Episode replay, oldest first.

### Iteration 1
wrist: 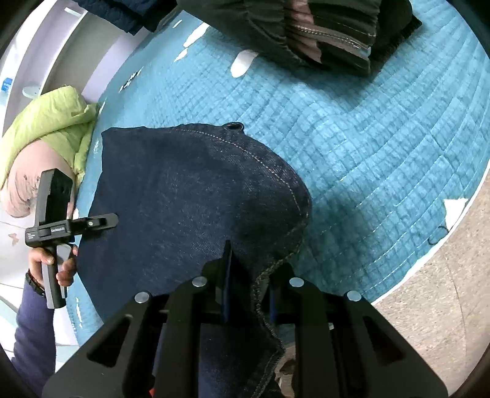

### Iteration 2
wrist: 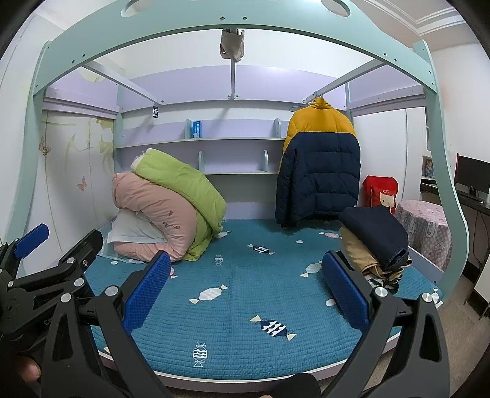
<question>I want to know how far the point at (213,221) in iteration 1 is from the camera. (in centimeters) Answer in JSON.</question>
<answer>{"answer_cm": 14.3}</answer>
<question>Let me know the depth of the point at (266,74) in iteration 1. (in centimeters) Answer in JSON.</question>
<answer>{"answer_cm": 16.1}</answer>
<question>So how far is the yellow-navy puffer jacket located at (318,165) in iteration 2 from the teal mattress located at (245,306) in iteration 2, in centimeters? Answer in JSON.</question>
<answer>{"answer_cm": 89.8}</answer>
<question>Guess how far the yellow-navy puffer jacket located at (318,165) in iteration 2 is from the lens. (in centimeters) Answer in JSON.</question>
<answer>{"answer_cm": 110.1}</answer>
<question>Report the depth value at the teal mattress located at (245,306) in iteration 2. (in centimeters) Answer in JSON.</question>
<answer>{"answer_cm": 63.0}</answer>
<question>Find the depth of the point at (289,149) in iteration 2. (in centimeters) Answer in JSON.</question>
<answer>{"answer_cm": 103.7}</answer>
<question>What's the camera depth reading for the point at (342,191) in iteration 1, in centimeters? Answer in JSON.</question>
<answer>{"answer_cm": 11.5}</answer>
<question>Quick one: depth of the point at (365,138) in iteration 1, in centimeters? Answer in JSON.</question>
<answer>{"answer_cm": 10.8}</answer>
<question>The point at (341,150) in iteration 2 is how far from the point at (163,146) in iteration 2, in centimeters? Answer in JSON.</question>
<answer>{"answer_cm": 126.2}</answer>
